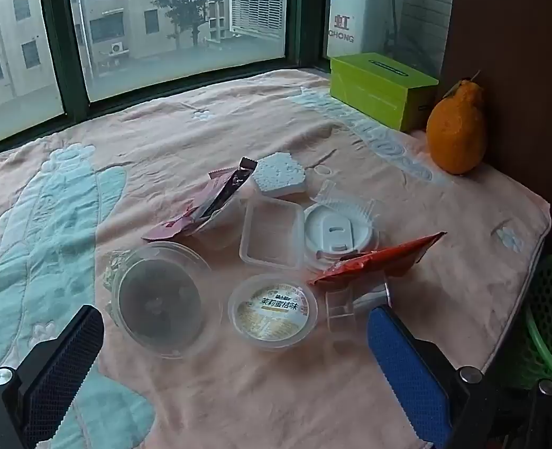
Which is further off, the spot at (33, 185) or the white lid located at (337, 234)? spot at (33, 185)
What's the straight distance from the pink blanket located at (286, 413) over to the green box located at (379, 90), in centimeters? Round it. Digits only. 55
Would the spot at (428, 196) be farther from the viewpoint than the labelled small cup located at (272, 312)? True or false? True
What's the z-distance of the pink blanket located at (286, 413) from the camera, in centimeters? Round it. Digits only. 21
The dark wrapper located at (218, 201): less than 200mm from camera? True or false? False
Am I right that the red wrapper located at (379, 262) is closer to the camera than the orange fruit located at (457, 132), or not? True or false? True
